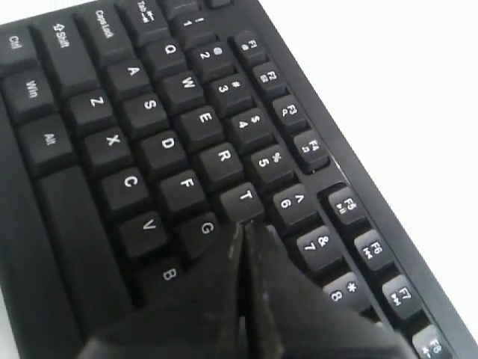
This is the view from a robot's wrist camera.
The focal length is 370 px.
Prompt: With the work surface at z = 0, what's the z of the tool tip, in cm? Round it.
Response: 3

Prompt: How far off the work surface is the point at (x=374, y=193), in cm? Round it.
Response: 2

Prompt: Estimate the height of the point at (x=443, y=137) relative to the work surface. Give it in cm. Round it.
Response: 0

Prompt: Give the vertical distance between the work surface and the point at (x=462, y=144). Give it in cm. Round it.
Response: 0

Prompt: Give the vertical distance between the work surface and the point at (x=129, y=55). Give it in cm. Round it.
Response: 2

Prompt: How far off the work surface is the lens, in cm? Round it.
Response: 16

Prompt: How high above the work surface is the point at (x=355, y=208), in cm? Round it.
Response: 2

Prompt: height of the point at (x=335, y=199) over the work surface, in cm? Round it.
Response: 2

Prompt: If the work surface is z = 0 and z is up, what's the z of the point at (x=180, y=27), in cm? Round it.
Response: 2

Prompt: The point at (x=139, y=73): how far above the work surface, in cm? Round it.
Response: 2

